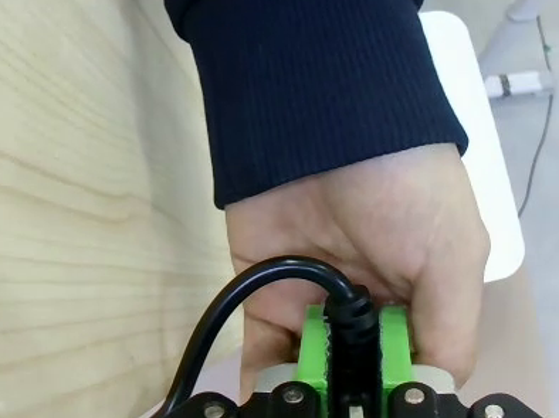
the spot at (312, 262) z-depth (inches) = 5.2
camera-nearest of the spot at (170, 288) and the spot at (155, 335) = spot at (155, 335)
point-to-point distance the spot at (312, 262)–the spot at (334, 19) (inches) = 2.8
